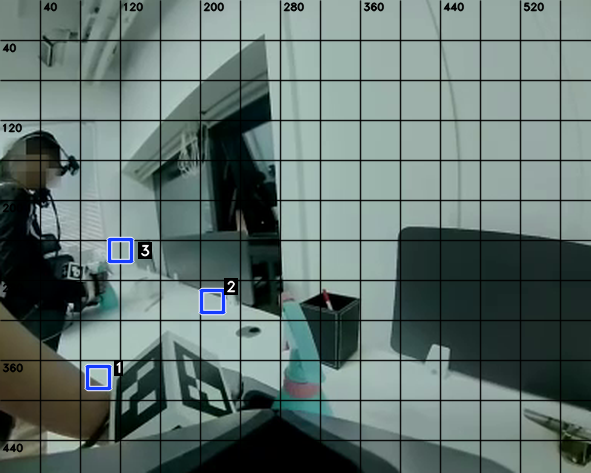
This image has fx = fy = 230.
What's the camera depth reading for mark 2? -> approx. 787mm
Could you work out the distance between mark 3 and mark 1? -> approx. 2173mm
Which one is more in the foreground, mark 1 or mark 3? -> mark 1
